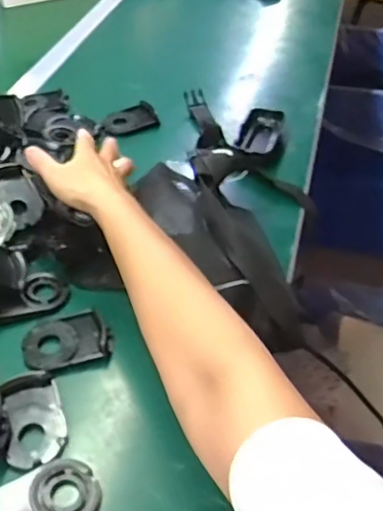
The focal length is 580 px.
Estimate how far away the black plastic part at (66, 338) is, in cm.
54.1
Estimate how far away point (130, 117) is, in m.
0.829
